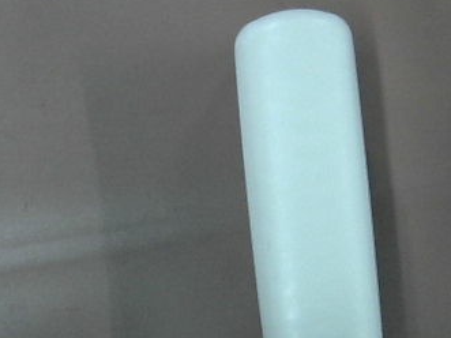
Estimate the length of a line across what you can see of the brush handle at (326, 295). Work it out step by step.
Actual size ~ 3.8 cm
Endpoints: (260, 302), (378, 290)
Apparent size = sqrt((378 - 260)**2 + (302 - 290)**2) = 119 px
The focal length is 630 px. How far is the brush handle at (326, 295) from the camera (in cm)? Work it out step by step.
Distance = focal length * actual size / apparent size = 630 * 3.8 / 119 = 20.1 cm
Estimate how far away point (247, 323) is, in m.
0.259
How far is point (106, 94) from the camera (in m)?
0.259
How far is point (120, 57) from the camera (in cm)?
25.9
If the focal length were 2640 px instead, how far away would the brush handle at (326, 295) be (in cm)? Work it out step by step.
Distance = focal length * actual size / apparent size = 2640 * 3.8 / 119 = 84.3 cm
